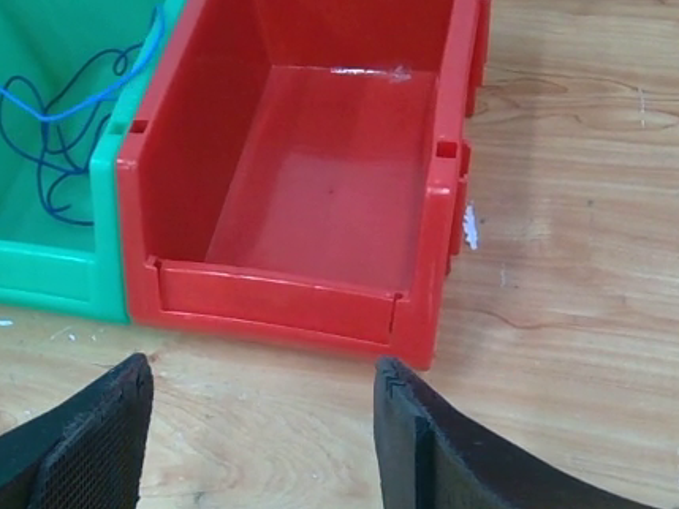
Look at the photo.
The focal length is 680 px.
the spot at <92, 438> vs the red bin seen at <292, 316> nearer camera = the spot at <92, 438>
